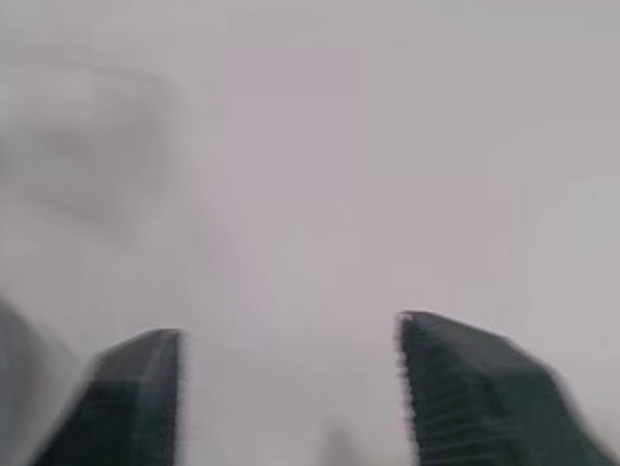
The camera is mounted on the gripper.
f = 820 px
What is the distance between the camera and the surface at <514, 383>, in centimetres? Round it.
I'd say 8 cm.
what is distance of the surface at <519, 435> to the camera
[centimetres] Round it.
About 7 cm.
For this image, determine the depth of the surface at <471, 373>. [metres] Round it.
About 0.08 m from the camera.
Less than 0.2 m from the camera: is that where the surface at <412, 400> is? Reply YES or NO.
YES
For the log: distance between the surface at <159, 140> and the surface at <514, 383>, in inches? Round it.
Roughly 10 in.
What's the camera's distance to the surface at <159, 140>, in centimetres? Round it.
Somewhere near 32 cm.
